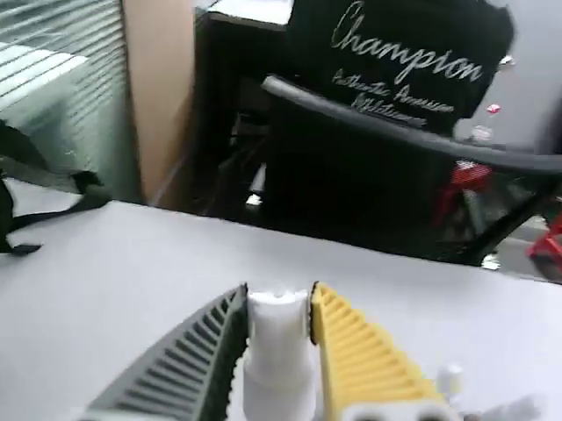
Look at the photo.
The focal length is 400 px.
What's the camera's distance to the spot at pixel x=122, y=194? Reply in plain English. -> Along the camera's viewing axis, the spot at pixel x=122, y=194 is 44.2 in out.
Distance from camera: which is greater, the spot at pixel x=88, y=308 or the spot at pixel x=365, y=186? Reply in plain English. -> Of the spot at pixel x=88, y=308 and the spot at pixel x=365, y=186, the camera is farther from the spot at pixel x=365, y=186.
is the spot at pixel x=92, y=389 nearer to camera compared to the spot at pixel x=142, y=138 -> yes
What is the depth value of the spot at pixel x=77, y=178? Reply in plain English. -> The camera is separated from the spot at pixel x=77, y=178 by 23.0 in.
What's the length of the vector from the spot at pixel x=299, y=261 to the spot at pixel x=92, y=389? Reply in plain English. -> The actual distance between the spot at pixel x=299, y=261 and the spot at pixel x=92, y=389 is close to 11.1 in.
